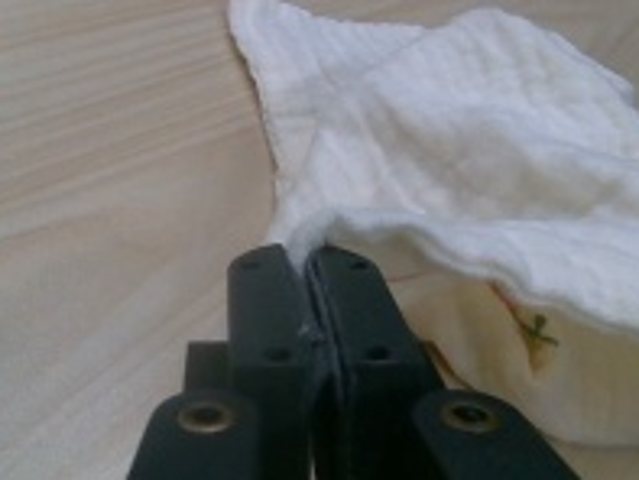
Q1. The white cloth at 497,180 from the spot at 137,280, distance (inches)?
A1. They're about 3.6 in apart.

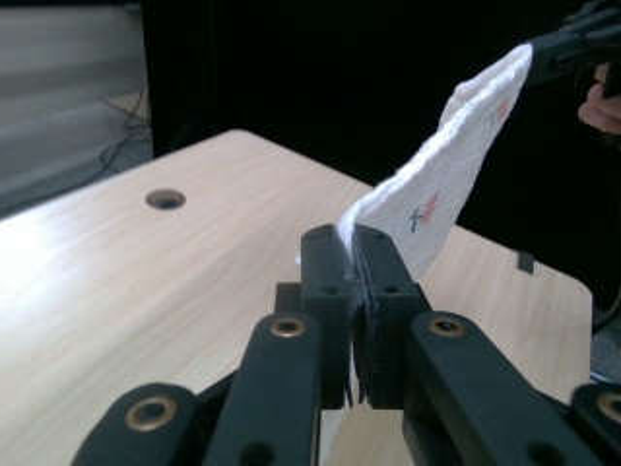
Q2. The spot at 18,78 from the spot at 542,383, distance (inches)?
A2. They're about 66.6 in apart.

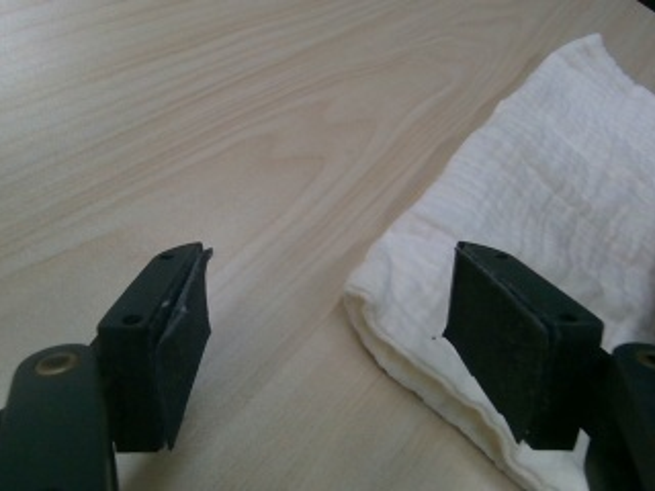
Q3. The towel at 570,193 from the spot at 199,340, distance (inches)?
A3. They're about 8.5 in apart.

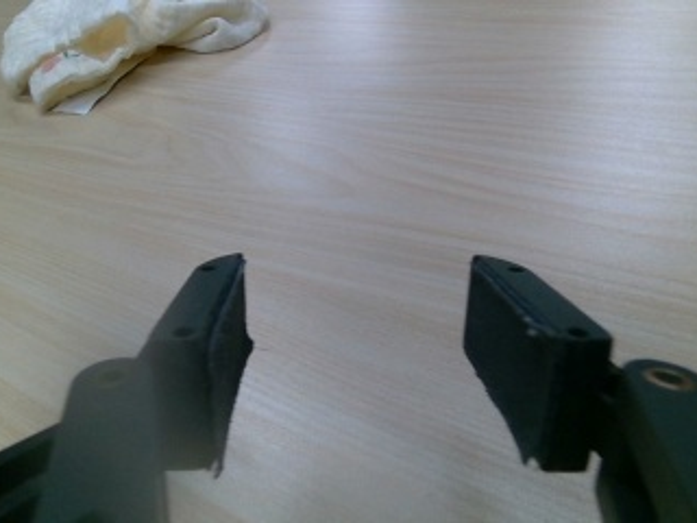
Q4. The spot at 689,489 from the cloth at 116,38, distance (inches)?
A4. They're about 13.8 in apart.

